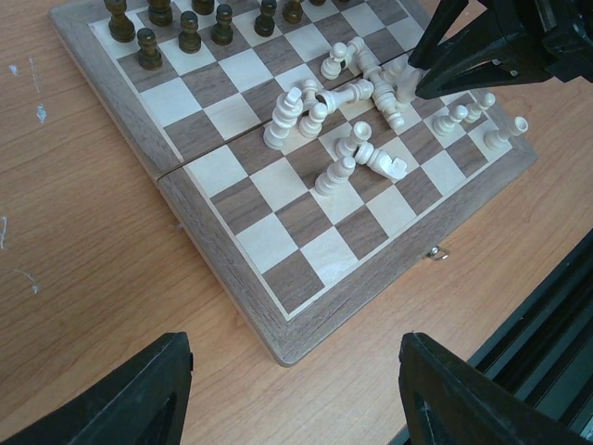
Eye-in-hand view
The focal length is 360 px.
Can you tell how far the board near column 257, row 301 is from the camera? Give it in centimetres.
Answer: 22.4 cm
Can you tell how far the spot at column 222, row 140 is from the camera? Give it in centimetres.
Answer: 24.8 cm
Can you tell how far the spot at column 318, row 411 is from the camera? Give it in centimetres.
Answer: 23.9 cm
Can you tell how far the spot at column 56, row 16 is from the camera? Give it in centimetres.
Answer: 24.4 cm
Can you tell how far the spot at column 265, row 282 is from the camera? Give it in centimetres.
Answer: 22.9 cm
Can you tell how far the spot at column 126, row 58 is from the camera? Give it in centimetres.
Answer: 24.8 cm
